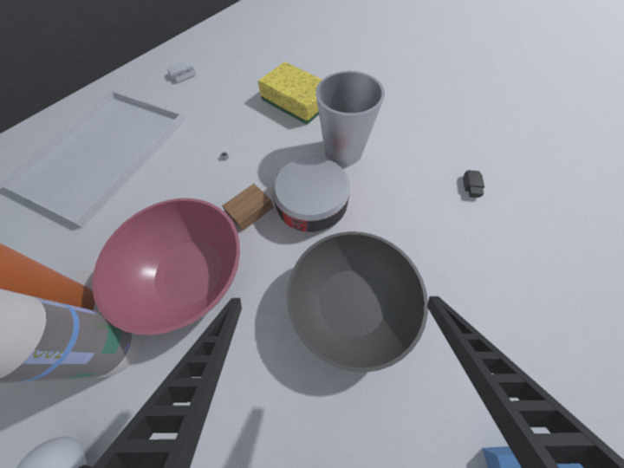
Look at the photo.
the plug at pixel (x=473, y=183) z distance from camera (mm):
300
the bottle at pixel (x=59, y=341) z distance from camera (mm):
167
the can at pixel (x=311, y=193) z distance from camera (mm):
272
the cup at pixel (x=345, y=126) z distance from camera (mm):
267
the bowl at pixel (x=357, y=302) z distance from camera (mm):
251
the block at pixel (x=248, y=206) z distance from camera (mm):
287
